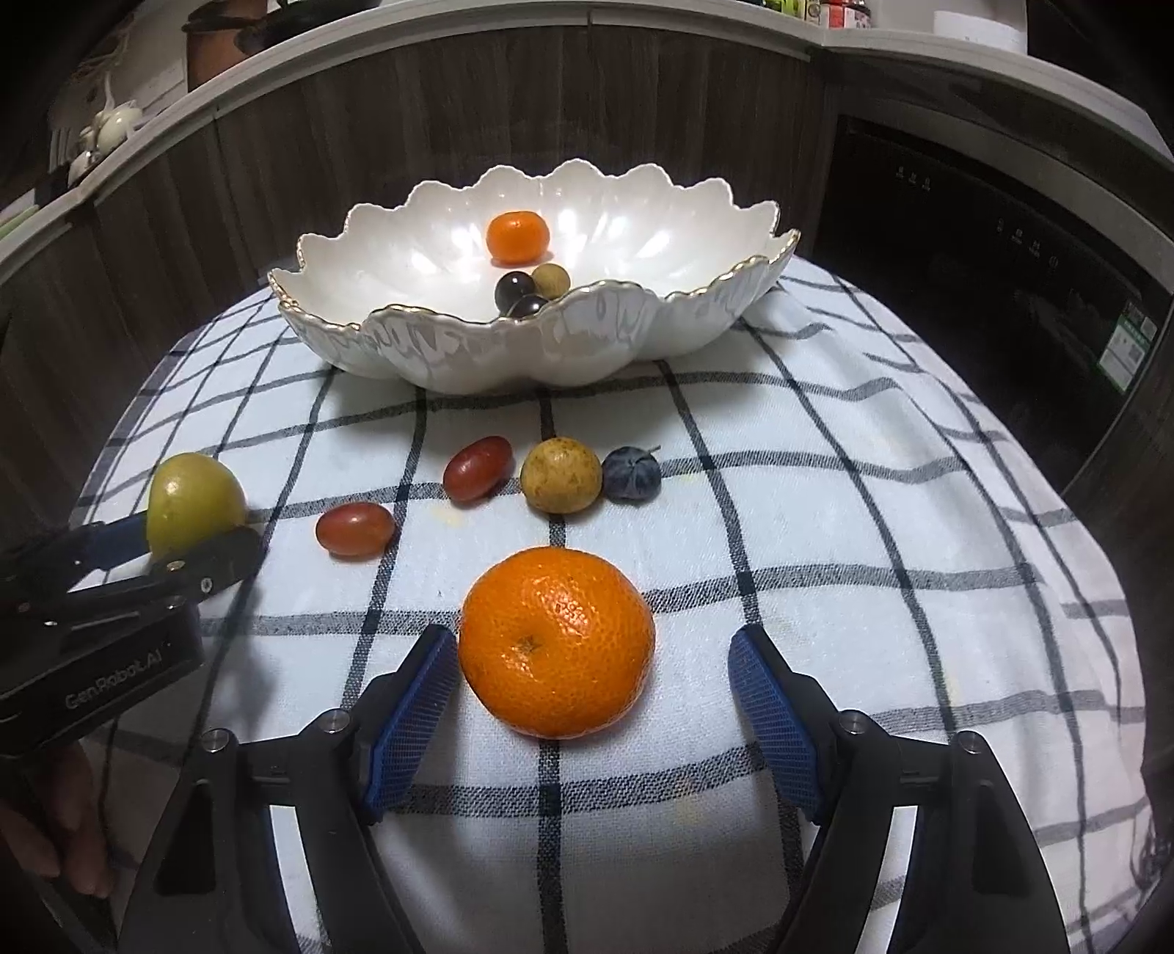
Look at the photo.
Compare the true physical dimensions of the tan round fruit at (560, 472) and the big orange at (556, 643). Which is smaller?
tan round fruit
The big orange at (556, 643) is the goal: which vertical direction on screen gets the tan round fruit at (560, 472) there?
down
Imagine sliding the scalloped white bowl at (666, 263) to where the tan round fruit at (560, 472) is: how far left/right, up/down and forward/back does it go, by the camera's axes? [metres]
0.059 to the left, then 0.151 down, then 0.126 back
